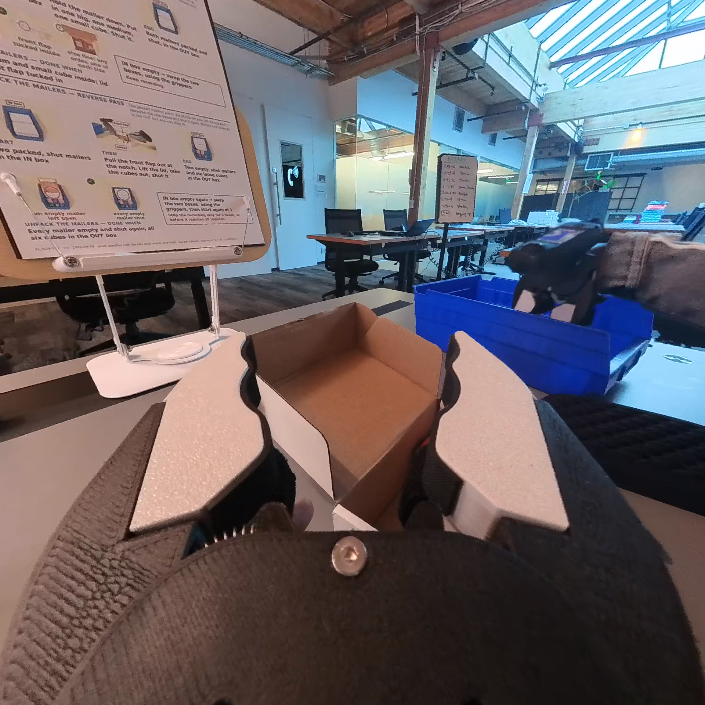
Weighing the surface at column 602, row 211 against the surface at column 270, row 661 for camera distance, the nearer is the surface at column 270, row 661.
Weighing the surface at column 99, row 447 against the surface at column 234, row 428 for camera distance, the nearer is the surface at column 234, row 428.
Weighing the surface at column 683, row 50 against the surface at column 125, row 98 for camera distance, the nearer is the surface at column 125, row 98.
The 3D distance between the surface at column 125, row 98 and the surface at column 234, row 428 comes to 49.6 cm.
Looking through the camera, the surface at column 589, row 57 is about 491.3 cm away.
